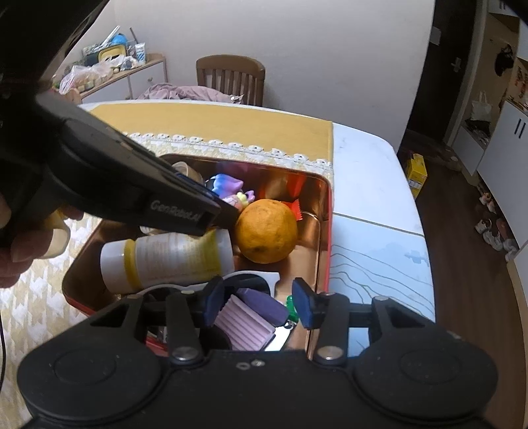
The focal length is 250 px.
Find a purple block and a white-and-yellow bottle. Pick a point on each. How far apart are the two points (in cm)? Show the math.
Purple block: at (264, 305), depth ≈ 16.4 cm
White-and-yellow bottle: at (165, 257), depth ≈ 17.1 cm
Gap in the image plane ≈ 7.9 cm
Depth gap = 17.1 − 16.4 = 0.7 cm
Distance = √(gap in the image plane² + depth gap²) = √(7.9² + 0.7²) = 7.9 cm
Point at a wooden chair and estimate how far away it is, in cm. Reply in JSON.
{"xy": [231, 78], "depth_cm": 102.1}
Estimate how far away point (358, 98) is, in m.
0.980
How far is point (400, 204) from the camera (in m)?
0.304
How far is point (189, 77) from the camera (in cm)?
109.8
